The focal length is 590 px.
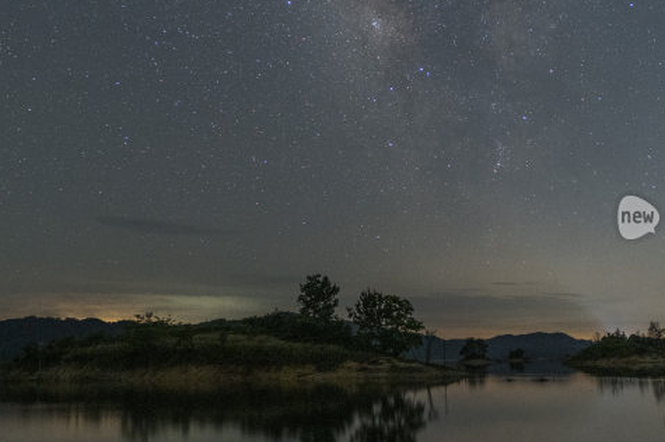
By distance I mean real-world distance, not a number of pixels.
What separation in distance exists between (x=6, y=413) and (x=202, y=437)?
124 feet

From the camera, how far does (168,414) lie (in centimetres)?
6604

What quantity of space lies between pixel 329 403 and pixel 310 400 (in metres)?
5.62

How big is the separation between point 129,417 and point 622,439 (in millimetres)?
48723

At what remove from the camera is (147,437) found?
165ft

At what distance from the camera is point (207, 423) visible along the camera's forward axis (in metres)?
58.2

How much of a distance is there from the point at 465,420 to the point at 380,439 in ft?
53.8

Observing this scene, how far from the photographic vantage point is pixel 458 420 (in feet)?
191

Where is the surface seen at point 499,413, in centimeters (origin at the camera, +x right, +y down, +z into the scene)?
(1855, 2153, 6439)

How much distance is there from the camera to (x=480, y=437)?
4756 cm

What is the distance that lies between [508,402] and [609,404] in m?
12.5

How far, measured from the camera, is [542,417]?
6030 centimetres

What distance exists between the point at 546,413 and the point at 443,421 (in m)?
14.7

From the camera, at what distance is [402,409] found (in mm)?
67612

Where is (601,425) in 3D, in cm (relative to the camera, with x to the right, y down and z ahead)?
(2473, 1900, 5279)

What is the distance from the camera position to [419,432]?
4958cm

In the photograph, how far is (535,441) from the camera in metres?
44.9

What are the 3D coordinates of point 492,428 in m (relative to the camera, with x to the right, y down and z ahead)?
(14.44, 18.88, 52.37)
